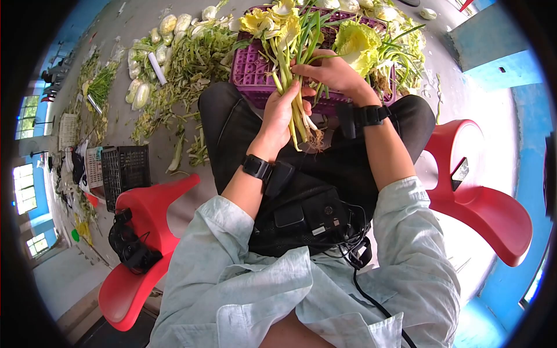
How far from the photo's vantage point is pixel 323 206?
33.7 centimetres

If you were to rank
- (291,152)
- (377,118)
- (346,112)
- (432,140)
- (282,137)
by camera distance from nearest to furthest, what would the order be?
(377,118) < (346,112) < (282,137) < (291,152) < (432,140)

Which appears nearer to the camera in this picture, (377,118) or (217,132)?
(377,118)

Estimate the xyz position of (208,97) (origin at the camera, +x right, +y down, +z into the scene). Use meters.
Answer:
(-0.203, -0.212, 0.408)

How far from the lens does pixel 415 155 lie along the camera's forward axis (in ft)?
1.087

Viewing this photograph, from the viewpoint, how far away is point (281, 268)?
207mm

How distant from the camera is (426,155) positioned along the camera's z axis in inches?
34.01

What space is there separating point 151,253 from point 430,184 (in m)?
1.631

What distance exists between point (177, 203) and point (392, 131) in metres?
1.057

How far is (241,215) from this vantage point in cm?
32.5

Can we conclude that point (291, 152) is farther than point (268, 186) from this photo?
Yes

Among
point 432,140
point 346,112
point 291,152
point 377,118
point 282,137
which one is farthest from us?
point 432,140

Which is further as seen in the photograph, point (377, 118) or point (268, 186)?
point (268, 186)

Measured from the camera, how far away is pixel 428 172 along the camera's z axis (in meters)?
0.885

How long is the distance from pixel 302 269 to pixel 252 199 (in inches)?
6.86

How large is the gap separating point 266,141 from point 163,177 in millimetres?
1081

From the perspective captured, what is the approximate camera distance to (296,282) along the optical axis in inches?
7.94

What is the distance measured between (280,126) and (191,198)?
867mm

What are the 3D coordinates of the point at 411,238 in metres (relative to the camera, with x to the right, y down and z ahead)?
(0.195, 0.094, 0.214)

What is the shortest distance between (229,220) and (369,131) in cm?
30.6

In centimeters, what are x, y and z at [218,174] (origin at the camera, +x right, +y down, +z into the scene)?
(-16.2, -0.7, 41.0)

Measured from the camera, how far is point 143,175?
0.945 meters

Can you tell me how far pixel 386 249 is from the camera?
10.50 inches
